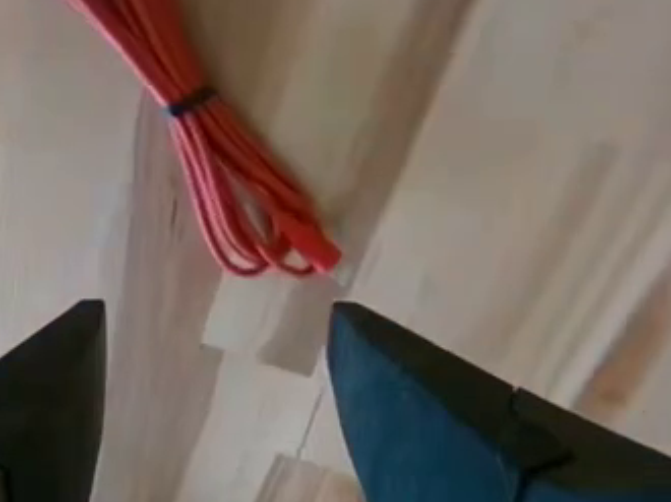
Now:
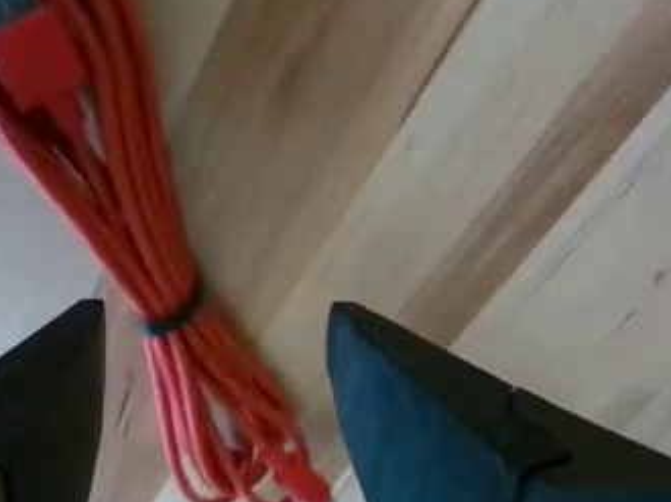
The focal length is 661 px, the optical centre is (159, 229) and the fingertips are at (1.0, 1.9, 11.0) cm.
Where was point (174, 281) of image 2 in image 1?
[185, 75]
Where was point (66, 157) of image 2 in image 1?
out of view
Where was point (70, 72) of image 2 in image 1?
out of view
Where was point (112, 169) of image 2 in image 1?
out of view
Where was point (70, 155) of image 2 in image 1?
out of view
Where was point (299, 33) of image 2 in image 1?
out of view
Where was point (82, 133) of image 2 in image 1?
out of view
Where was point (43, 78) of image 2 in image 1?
out of view
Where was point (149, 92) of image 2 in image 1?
out of view
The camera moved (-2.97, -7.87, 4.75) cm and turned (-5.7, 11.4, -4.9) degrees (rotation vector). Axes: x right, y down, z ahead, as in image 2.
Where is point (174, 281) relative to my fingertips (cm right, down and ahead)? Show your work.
Same point in image 1: (185, 75)
Lens distortion: small
Without the rotation = (185, 75) rotated by (5.7, -11.4, 4.9) degrees = (68, -1)
Parallax in y = -1 - 281 = -282 px
Pixels from centre = -1 - 229 = -230 px
Depth = (focal length * move down - pixels from centre * move ahead) / parallax = (661 * (-7.87) - (-230) * 4.75) / (-282) = (-5202.07 - (-1092.5)) / (-282) = -4109.57 / (-282) = 14.6 cm
Right of the camera = (x - centre x) * depth / focal length = (174 - 159) * 14.6 / 661 = 0.3 cm
Down from the camera = (y - centre y) * depth / focal length = (281 - 229) * 14.6 / 661 = 1.1 cm
Offset = (right, down, depth) - fingertips = (0.3, 1.1, 14.6) - (1.0, 1.9, 11.0) = (-0.7, -0.8, 3.6) cm
Between the fingers? no
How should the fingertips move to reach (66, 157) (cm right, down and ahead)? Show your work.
Same point in image 1: out of view, so can't triangulate
Depth by eye ≈ 13.2 cm
Right of the camera = (x - centre x) * depth / focal length = (66 - 159) * 13.2 / 661 = -1.9 cm
Down from the camera = (y - centre y) * depth / focal length = (157 - 229) * 13.2 / 661 = -1.4 cm
Offset = (right, down, depth) - fingertips = (-1.9, -1.4, 13.2) - (1.0, 1.9, 11.0) = (-2.9, -3.3, 2.2) cm
Between the fingers? no
